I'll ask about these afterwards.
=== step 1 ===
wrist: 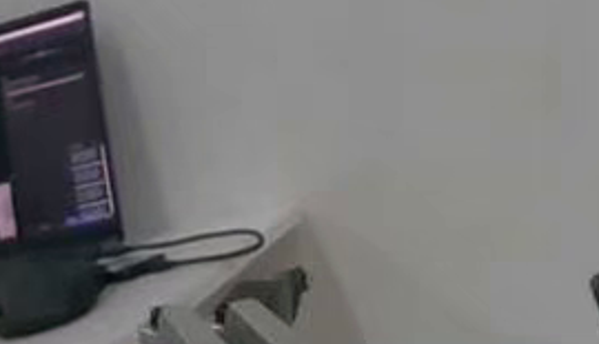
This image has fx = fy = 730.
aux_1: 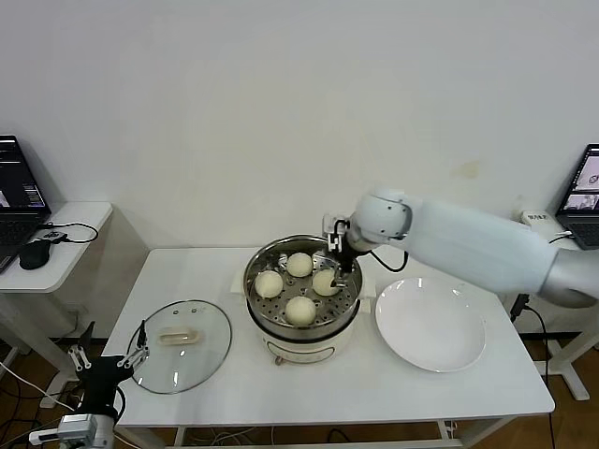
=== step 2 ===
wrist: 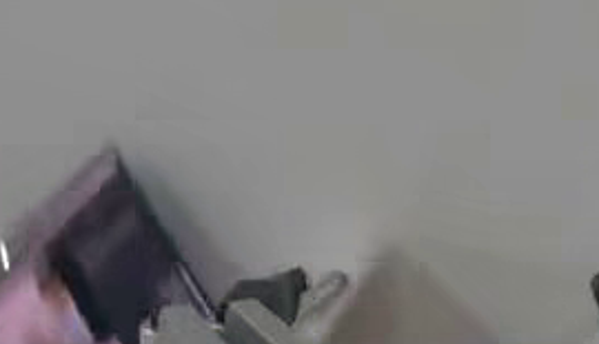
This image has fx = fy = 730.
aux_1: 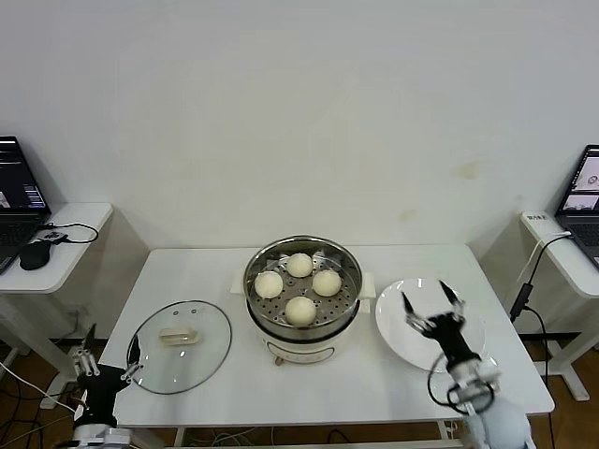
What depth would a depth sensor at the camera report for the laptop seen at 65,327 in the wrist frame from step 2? 87.5cm.
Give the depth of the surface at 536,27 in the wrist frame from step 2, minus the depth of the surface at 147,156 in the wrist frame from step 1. -16.1cm.
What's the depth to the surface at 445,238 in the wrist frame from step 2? 73.9cm.
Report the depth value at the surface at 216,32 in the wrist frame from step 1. 77.8cm.
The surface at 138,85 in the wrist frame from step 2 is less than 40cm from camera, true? No.
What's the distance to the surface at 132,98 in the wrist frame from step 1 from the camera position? 82.1cm.
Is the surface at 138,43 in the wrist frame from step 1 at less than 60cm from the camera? No.
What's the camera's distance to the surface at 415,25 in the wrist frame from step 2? 70.6cm.
